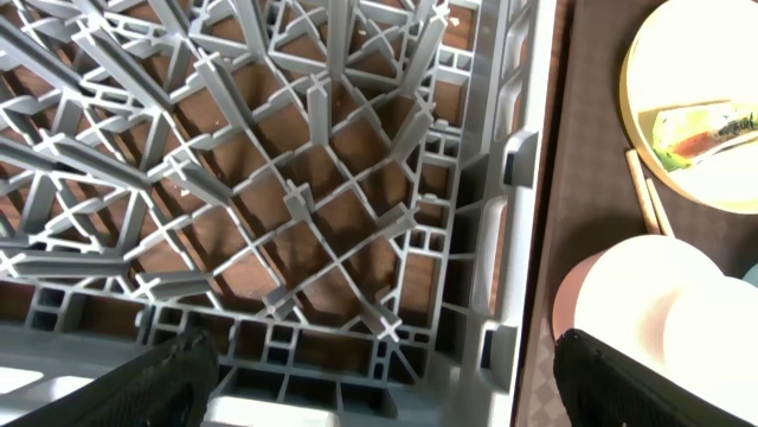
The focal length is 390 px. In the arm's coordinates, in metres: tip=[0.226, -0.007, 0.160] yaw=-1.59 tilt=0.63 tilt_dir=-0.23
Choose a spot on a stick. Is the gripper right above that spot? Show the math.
Stick: at (633, 160)
Spot straight below the gripper: (341, 303)
Gap right in the picture: about 0.225 m
Gap up in the picture: about 0.111 m
Picture right, in the arm's axes = (cos(yaw), sin(yaw)) = (cos(-1.59), sin(-1.59)) = (-0.019, -1.000)
Picture up, in the arm's axes = (-sin(yaw), cos(yaw)) = (1.000, -0.019)
Move = gap right * picture right + gap up * picture up = 0.225 * (-0.019, -1.000) + 0.111 * (1.000, -0.019) = (0.107, -0.227) m
New position = tip + move = (0.226, -0.007) + (0.107, -0.227) = (0.333, -0.234) m
Distance to move = sqrt(0.107^2 + (-0.227)^2) = 0.251 m
Lined up (within 0.02 m)? 0.251 >= 0.02, so no
